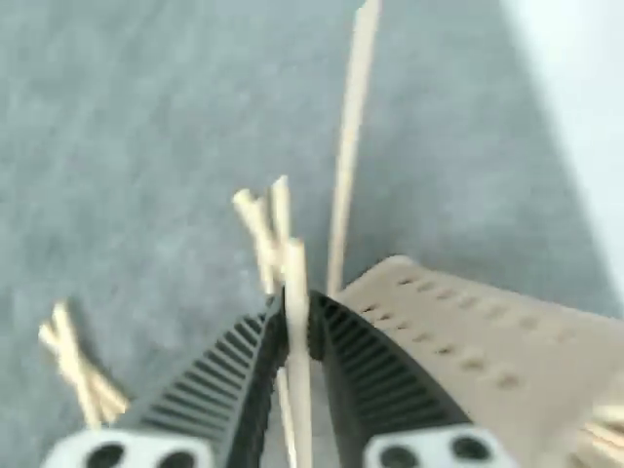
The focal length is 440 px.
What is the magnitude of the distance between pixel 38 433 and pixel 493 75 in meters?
0.34

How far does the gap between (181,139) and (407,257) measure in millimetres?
158

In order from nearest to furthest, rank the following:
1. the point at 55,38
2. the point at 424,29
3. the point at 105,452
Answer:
the point at 105,452 < the point at 55,38 < the point at 424,29

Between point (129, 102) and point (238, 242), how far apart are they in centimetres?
8.8

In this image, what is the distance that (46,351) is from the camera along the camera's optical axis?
210mm

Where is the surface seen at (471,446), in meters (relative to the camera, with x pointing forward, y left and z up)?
(0.073, -0.027, -0.035)

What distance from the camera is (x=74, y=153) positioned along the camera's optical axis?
0.21 meters

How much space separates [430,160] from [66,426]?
0.26 m

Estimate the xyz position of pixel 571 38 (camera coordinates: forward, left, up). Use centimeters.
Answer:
(26.2, -15.6, 11.8)

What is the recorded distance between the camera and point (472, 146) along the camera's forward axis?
0.31 meters

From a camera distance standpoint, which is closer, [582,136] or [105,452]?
[105,452]

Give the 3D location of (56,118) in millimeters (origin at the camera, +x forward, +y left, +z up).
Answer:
(202, 116, 54)

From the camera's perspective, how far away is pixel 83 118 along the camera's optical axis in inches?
8.14

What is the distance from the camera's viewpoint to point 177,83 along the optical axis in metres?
0.22

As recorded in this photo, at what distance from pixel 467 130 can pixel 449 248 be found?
0.08 meters

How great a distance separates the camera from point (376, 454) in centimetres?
6.9

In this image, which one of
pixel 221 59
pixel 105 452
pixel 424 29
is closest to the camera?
pixel 105 452

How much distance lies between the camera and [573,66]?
0.896ft

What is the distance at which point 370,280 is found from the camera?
26.2 centimetres

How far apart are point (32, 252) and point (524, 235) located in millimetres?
322

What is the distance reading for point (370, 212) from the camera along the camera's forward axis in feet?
0.91

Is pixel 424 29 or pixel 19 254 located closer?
pixel 19 254

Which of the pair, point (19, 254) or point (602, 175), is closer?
point (19, 254)
